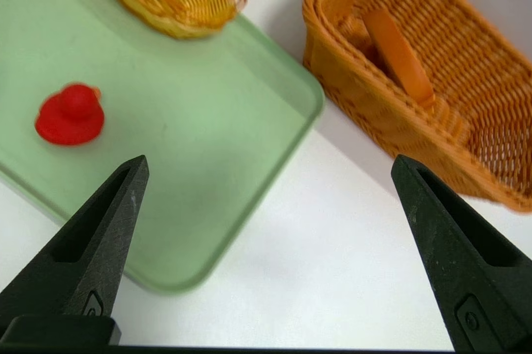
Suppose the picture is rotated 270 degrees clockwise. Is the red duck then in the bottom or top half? Bottom
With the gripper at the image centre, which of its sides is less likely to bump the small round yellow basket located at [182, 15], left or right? Right
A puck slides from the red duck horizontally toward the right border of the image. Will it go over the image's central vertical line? Yes
